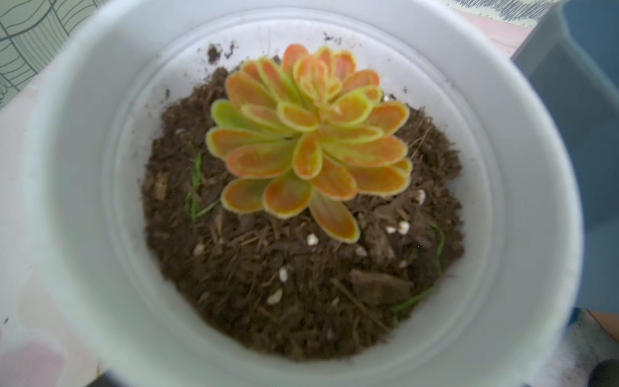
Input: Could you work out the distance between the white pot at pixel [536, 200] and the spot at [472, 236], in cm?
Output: Close to 1.9 cm.
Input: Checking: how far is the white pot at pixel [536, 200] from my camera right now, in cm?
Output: 6.2 cm.
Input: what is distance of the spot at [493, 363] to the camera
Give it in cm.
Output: Approximately 4.7 cm.
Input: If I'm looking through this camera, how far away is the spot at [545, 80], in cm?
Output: It's about 8.4 cm away.
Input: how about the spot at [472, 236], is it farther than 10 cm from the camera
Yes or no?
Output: No.
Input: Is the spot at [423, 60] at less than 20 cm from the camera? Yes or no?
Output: Yes.
